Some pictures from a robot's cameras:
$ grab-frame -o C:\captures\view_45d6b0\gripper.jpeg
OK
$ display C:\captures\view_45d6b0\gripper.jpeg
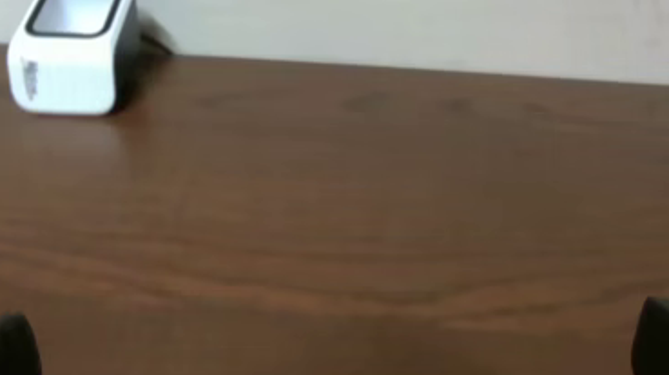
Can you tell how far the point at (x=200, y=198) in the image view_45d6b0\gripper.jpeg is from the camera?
41 cm
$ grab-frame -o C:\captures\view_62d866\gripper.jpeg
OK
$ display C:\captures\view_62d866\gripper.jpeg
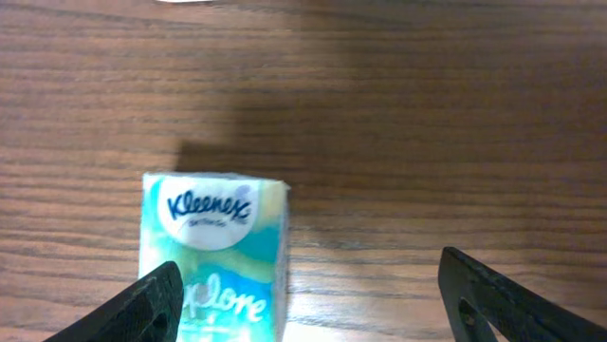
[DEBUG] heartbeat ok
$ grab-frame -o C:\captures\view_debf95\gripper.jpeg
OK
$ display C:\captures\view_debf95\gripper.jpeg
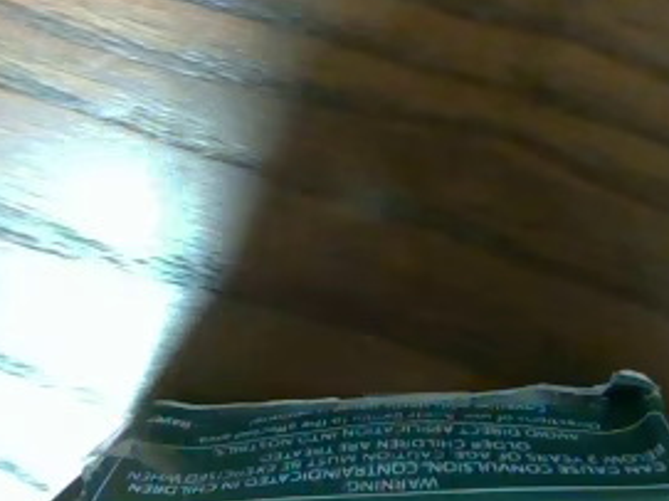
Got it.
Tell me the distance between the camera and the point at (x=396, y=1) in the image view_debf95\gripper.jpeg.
8 cm
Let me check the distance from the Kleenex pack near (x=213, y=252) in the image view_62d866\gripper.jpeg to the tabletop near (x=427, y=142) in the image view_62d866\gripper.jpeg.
10 cm
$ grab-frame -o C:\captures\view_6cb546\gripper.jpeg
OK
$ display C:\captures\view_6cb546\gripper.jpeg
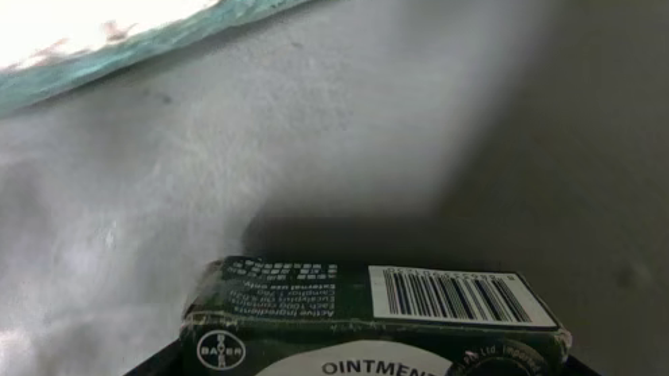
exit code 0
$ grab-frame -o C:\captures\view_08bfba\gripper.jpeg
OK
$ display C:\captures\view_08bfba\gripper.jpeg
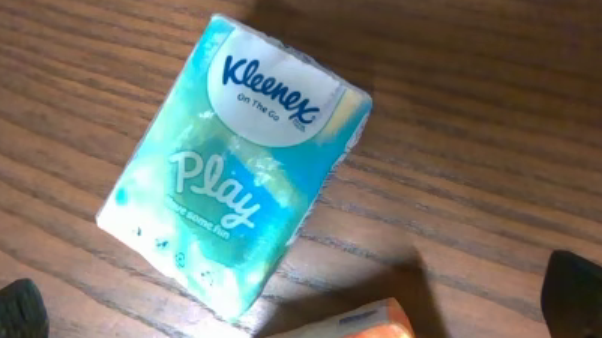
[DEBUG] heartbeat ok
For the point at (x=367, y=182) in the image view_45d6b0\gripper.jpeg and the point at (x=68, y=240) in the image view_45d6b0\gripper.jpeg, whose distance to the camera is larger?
the point at (x=367, y=182) in the image view_45d6b0\gripper.jpeg
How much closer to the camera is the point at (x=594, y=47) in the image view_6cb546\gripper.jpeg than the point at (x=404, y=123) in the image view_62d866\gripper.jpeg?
5 cm
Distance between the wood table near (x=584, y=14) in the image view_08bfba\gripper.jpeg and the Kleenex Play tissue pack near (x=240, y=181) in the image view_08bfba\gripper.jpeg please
11 cm
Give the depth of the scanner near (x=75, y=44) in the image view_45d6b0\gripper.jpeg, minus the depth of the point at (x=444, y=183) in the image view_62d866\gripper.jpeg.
33 cm
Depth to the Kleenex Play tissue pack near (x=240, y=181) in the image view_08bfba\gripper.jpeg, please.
13 cm
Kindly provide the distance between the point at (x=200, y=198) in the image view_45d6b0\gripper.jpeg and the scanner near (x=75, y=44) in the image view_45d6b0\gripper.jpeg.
18 cm
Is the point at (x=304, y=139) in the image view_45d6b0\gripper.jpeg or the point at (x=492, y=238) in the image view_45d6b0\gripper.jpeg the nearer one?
the point at (x=492, y=238) in the image view_45d6b0\gripper.jpeg
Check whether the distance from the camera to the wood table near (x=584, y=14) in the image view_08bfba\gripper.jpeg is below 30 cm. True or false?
true
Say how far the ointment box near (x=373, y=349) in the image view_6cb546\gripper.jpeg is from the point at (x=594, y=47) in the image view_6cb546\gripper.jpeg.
7 cm
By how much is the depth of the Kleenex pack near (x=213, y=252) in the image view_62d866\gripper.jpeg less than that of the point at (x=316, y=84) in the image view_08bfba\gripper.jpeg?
3 cm
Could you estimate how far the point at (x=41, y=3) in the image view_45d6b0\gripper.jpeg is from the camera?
50 cm
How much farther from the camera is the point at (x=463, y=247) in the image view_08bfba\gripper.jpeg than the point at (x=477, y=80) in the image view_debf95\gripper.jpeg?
7 cm
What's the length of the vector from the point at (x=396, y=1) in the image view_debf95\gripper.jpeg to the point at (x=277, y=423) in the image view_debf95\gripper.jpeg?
5 cm
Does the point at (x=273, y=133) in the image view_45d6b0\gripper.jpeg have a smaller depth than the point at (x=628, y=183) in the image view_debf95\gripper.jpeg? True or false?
false
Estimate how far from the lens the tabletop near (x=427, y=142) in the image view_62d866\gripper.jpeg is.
13 cm
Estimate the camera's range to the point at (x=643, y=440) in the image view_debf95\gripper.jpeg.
8 cm
